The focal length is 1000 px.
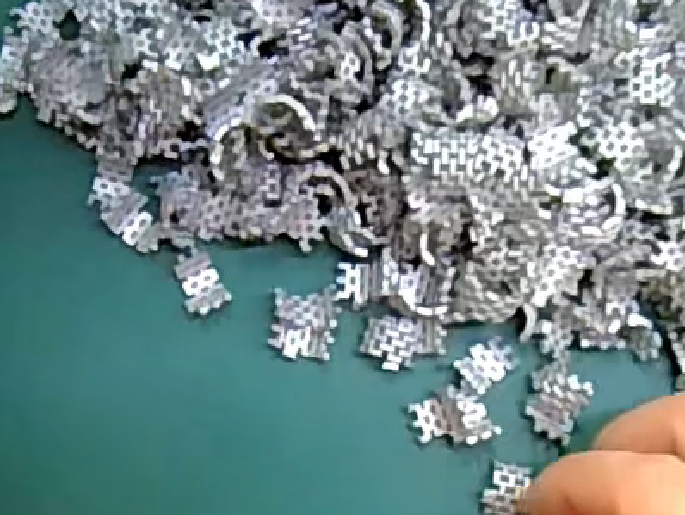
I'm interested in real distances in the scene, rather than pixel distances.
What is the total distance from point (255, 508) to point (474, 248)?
0.288 ft

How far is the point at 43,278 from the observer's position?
0.267m

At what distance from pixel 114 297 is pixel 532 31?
127 mm

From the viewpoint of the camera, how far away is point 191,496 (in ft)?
0.838

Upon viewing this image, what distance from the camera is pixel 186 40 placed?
258 mm

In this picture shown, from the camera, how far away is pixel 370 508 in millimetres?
259

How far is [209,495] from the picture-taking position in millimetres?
256

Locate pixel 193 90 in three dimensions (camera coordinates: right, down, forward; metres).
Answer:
(-0.038, -0.042, 0.253)

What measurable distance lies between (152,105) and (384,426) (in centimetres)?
10.3

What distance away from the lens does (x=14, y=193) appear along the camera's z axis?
0.271 metres

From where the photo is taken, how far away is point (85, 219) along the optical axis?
0.270 m

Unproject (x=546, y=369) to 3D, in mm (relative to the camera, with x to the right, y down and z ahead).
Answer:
(53, 30, 269)

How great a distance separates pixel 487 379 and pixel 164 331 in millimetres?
87

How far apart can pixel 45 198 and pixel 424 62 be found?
0.107 meters

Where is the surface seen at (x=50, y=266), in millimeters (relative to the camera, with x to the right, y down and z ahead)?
(-80, 2, 268)

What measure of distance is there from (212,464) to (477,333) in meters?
0.078

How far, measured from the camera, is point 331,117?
10.11 inches

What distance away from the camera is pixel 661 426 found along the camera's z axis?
0.753ft
